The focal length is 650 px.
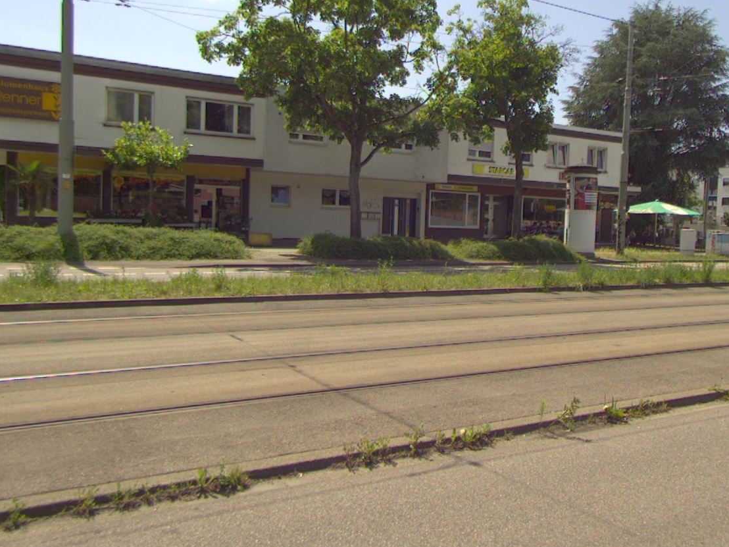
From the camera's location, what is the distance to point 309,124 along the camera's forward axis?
90.8 ft

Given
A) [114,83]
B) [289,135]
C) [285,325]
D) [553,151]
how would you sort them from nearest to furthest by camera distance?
[285,325]
[114,83]
[289,135]
[553,151]

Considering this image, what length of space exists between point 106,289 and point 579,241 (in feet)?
78.5

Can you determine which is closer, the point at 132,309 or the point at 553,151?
the point at 132,309

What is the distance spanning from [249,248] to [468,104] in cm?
1203

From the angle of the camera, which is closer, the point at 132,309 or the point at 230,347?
the point at 230,347

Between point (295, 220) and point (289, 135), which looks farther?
point (295, 220)

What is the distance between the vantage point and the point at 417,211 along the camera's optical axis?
35.6 m

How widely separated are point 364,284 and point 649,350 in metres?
5.74

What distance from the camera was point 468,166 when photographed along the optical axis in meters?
34.7

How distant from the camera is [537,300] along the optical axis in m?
12.1

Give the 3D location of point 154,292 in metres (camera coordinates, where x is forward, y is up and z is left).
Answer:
(10.29, -0.27, 3.30)

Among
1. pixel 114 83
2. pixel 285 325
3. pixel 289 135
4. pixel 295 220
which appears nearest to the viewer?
pixel 285 325

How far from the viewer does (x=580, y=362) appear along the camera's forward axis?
7109 mm

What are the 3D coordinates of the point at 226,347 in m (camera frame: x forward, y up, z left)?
(7.18, -0.77, 1.51)

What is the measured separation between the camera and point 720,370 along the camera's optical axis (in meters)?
6.83

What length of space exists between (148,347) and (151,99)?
71.7 feet

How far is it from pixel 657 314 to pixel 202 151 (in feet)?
70.5

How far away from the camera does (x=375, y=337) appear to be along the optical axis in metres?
8.11

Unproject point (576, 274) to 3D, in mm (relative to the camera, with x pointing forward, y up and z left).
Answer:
(14991, -26, -4931)

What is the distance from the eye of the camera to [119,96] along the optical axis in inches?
1036

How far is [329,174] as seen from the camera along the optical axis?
108 feet

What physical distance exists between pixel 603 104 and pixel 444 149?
25.9 meters
